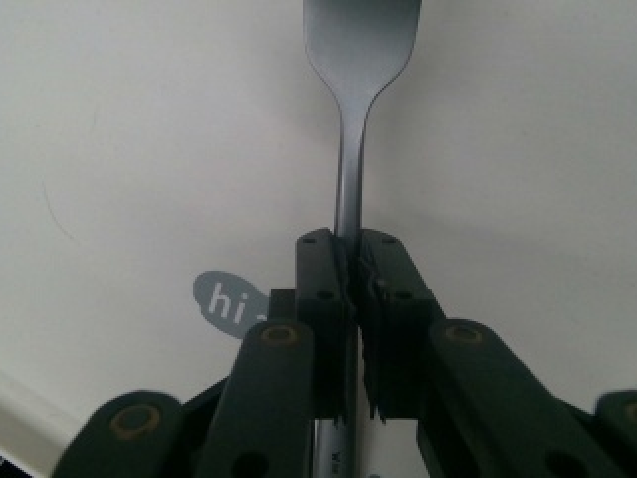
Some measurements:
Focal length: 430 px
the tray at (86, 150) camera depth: 135 millimeters
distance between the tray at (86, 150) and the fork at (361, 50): 97 millimeters
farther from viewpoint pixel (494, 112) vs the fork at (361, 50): Pixel (494, 112)
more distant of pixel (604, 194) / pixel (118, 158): Pixel (118, 158)
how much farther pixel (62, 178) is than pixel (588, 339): 21 millimeters
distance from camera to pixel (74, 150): 136 millimeters
